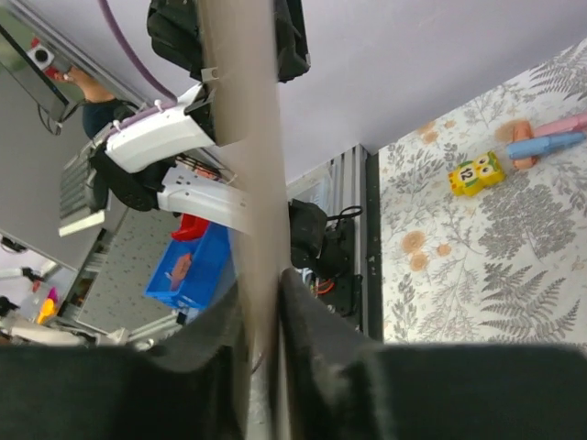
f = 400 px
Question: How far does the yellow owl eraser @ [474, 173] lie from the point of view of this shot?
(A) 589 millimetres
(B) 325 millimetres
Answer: (A)

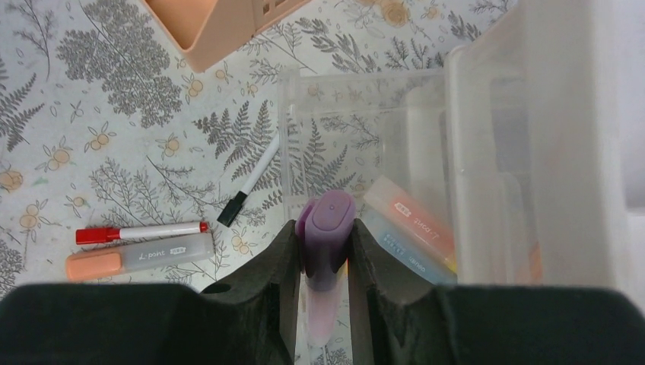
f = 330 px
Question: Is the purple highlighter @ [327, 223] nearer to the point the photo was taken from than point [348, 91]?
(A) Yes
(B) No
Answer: (A)

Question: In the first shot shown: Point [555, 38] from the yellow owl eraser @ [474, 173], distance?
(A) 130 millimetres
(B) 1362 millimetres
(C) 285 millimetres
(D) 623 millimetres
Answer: (C)

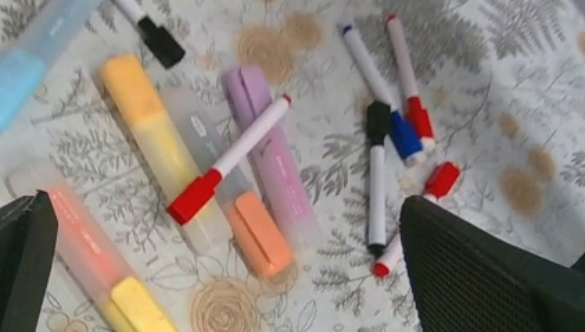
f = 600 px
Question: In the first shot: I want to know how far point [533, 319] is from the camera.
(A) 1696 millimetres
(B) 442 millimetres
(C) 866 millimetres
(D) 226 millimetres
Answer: (B)

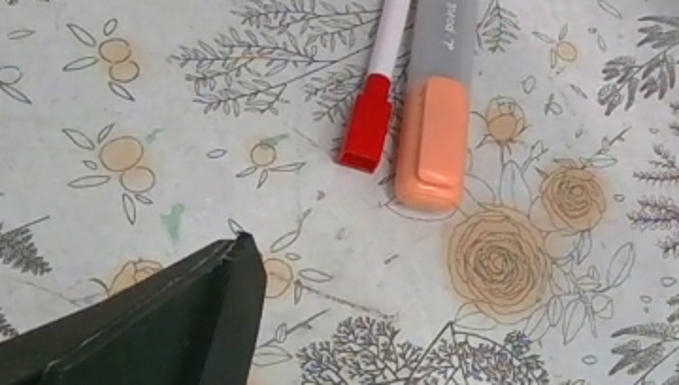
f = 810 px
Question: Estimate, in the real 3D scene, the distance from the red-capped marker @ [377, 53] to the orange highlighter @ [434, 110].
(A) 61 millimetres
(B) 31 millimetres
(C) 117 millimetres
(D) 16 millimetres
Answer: (B)

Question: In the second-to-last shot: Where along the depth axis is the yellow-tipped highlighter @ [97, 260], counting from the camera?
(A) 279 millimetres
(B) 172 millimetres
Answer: (A)

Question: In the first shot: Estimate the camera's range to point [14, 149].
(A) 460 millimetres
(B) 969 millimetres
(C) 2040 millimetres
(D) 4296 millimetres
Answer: (C)

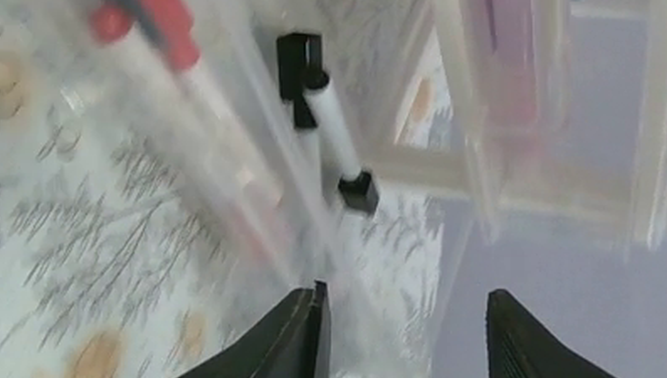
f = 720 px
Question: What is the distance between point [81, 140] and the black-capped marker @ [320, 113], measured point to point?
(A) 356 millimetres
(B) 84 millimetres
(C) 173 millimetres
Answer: (B)

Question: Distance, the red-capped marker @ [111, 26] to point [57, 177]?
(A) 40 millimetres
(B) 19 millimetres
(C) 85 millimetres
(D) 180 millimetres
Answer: (A)

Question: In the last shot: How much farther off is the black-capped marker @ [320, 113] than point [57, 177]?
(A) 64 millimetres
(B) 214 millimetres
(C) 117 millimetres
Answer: (A)

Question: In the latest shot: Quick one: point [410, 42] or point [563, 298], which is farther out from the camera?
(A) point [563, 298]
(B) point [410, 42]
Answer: (A)

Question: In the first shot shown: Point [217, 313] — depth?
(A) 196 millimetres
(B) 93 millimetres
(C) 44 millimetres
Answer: (B)

